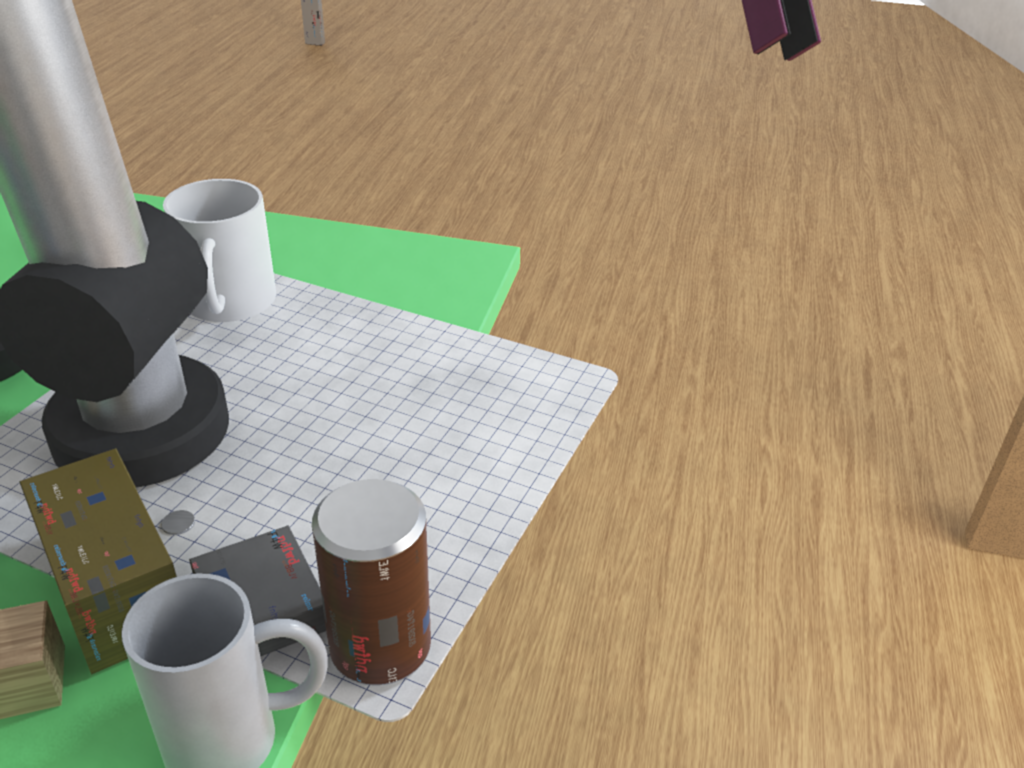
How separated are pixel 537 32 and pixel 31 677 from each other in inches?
152.87

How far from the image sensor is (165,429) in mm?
759

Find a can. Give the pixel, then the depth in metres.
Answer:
[374,579], 0.558 metres

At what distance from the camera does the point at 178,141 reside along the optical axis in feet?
10.35

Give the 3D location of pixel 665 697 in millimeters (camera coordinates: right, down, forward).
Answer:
(241, 493, 1554)

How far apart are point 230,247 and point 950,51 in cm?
393.6

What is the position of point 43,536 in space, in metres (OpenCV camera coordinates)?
(-0.296, 0.096, 0.624)

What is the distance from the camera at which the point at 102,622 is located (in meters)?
0.60

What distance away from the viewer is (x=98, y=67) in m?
3.65

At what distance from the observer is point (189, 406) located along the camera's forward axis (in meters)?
0.78

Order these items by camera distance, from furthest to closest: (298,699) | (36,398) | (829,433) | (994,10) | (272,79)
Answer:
(994,10) → (272,79) → (829,433) → (36,398) → (298,699)

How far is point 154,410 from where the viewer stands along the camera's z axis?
75.6 centimetres

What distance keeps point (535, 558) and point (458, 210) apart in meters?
1.34

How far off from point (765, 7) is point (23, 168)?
45.9cm

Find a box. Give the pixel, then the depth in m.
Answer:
[97, 548], 0.617 m

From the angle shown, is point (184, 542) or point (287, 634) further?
point (184, 542)

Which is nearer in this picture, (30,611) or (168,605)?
(168,605)

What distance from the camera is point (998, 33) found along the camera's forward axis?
3995mm

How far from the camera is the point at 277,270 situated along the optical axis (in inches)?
40.16
